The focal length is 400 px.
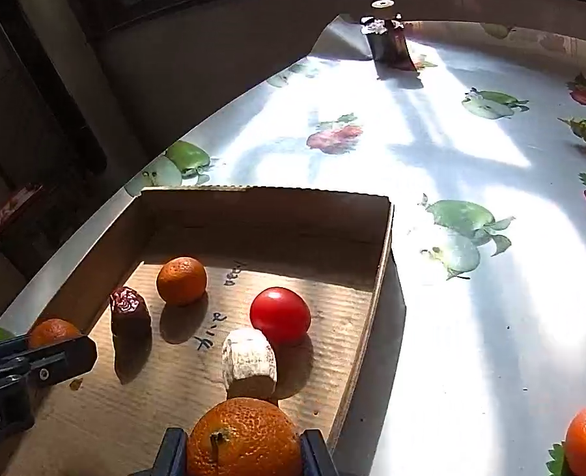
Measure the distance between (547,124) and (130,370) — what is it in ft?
1.50

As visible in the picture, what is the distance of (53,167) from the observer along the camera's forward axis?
1701 mm

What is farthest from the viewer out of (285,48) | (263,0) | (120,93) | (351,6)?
(120,93)

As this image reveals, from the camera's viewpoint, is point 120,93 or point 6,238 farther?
point 120,93

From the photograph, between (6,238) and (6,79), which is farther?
(6,79)

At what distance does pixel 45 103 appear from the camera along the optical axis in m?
1.52

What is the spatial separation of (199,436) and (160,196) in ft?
0.78

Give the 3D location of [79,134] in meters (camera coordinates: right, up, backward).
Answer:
(-0.951, 0.532, -1.631)

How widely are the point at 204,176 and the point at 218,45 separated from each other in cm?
133.3

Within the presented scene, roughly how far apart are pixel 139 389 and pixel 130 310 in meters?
0.05

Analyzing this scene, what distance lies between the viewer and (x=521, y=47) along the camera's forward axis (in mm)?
476

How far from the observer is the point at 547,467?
136mm

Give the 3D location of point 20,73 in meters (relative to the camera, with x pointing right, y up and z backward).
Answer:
(-1.177, 0.849, -1.427)

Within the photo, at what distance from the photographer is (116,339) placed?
24.1 centimetres

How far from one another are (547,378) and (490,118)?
0.30 metres

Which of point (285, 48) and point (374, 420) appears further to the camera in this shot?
point (285, 48)

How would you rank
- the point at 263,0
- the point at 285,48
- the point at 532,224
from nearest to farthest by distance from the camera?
the point at 532,224 < the point at 263,0 < the point at 285,48

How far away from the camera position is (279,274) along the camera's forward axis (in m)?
0.26

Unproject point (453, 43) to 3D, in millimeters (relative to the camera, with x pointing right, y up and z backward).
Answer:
(252, 315, -538)

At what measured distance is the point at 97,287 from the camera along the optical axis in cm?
27.4

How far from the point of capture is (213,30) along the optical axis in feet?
4.72

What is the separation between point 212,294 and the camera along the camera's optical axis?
0.25m

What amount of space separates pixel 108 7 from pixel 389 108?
189.0cm
